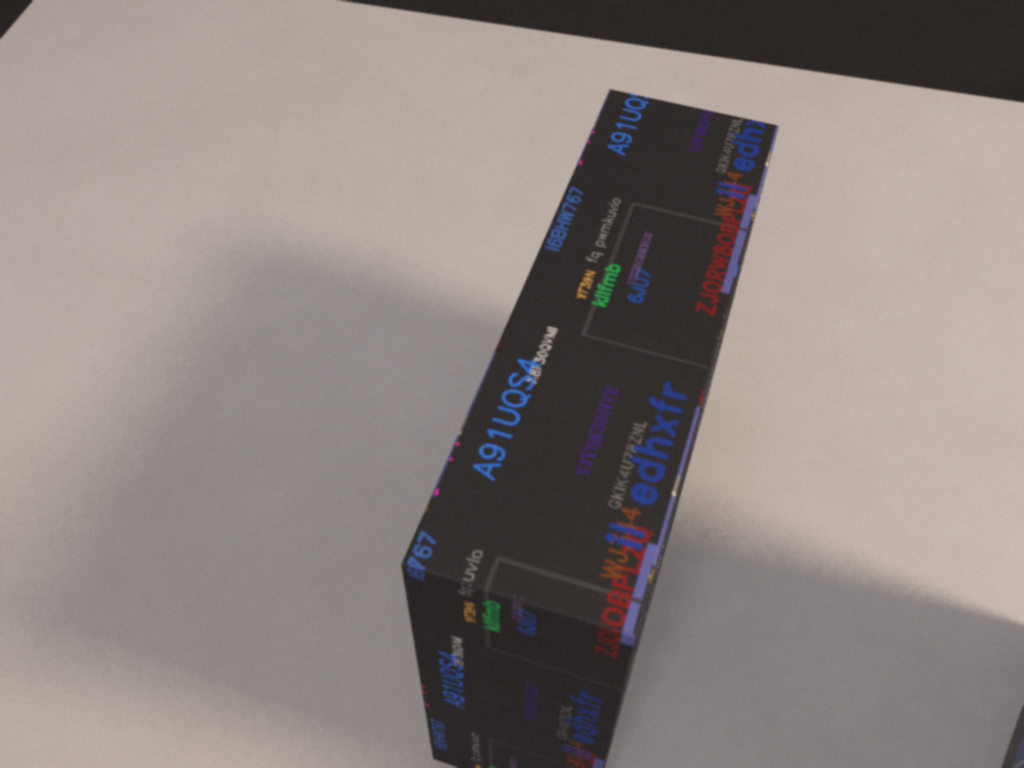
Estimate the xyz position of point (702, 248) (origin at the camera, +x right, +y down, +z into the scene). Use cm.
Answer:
(5.9, -4.2, 33.2)

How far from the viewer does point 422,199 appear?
0.565 m

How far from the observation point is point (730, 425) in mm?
481

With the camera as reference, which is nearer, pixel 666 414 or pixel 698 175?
pixel 666 414

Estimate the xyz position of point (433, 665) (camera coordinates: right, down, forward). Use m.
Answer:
(-0.023, 0.083, 0.316)

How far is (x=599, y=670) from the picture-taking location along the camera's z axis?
27.9 cm

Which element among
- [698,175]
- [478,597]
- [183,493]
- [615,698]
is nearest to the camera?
[478,597]

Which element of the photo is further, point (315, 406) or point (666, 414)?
point (315, 406)

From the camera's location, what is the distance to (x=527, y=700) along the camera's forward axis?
1.028ft

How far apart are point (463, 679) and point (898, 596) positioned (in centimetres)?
20.4

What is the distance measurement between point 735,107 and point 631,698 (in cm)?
35.3

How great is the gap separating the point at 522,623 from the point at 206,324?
0.974 ft

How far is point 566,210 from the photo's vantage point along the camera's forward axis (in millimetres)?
341

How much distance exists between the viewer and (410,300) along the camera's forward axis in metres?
0.523

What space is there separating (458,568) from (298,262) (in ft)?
1.002

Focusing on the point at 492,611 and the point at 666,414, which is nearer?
the point at 492,611

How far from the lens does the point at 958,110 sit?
61.0 centimetres

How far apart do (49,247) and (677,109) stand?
338 mm

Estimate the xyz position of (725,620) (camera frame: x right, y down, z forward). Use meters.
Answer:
(0.084, 0.093, 0.425)

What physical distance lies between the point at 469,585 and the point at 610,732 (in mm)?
80

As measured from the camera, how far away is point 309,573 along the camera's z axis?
43.6cm

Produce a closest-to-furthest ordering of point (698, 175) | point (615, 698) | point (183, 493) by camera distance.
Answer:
point (615, 698), point (698, 175), point (183, 493)

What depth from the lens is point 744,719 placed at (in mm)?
402
